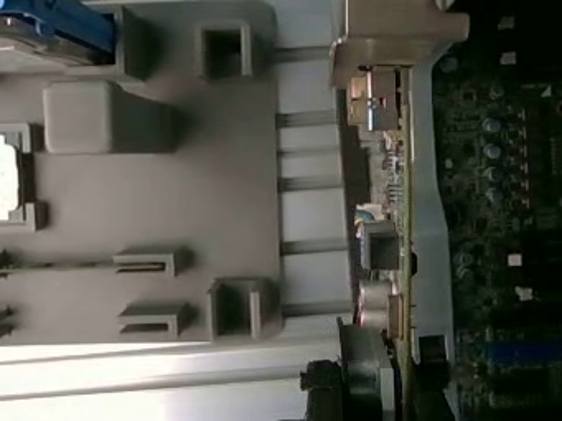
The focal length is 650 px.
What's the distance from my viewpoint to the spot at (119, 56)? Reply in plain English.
Looks like 36 centimetres.
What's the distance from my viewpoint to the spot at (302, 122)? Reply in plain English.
Looks like 40 centimetres.
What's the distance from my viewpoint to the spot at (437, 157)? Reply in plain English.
Looks like 38 centimetres.
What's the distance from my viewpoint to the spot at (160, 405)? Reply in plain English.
Looks like 43 centimetres.
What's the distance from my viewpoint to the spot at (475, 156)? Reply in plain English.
Looks like 38 centimetres.
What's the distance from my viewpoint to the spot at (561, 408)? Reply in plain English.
Looks like 39 centimetres.
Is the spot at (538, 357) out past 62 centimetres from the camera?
Nope.
